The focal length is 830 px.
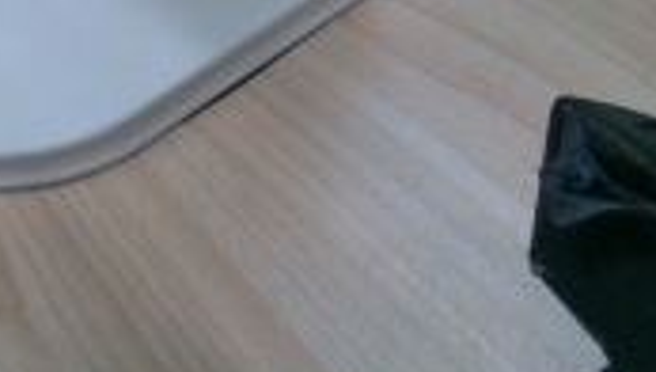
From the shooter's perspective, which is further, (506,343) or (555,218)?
(506,343)

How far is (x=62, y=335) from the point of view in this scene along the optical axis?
149 mm

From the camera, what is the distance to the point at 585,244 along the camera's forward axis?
9.5 centimetres

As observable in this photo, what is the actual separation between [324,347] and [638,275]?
0.07 metres

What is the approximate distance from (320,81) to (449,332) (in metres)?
0.06

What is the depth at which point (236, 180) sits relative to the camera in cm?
16.9

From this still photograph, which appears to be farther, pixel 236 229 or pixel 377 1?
pixel 377 1

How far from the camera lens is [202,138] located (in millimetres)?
173

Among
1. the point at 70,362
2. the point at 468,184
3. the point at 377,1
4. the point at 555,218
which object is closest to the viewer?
the point at 555,218

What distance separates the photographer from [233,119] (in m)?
0.18

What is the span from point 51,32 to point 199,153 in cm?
4.2

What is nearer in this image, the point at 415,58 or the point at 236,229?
the point at 236,229

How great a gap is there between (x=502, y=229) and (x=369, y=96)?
0.04 metres

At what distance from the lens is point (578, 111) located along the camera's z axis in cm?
9.7

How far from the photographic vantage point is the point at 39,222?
6.26 inches

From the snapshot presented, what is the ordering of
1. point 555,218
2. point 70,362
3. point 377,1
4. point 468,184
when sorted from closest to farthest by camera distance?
point 555,218 → point 70,362 → point 468,184 → point 377,1

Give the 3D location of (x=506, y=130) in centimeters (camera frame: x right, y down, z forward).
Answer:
(3.6, -1.2, 18.1)

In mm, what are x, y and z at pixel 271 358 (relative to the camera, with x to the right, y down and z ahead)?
(-11, 30, 152)

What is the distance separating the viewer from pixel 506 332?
159mm

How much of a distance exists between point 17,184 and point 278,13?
6.6cm

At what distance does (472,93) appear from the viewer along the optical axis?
0.609ft

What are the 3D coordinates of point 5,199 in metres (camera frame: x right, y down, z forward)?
(-0.065, 0.003, 0.160)

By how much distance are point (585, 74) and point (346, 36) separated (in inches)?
2.04
